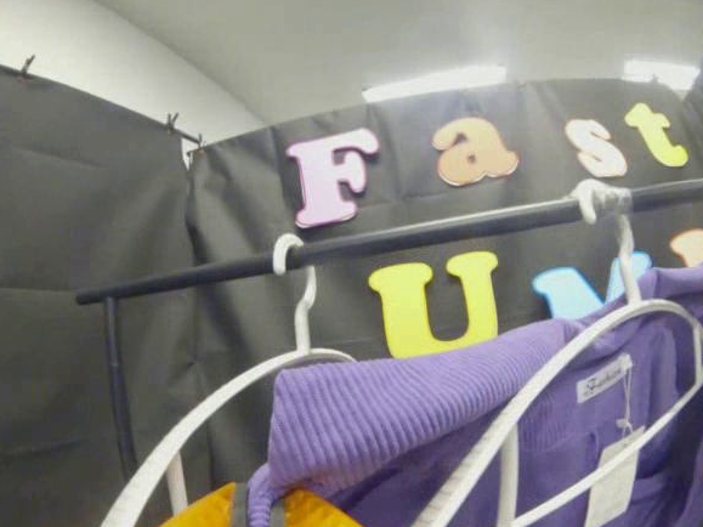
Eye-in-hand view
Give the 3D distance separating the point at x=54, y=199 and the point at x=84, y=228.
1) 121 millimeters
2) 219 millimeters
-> 1
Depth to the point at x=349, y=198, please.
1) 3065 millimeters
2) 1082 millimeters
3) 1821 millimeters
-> 2
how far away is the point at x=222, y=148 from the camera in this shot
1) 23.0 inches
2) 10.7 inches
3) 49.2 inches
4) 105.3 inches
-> 3
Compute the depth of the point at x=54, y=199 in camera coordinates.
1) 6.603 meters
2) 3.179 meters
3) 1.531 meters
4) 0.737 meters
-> 4
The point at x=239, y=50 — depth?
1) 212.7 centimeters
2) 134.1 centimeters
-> 1
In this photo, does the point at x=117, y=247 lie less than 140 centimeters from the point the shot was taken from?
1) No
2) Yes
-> 2
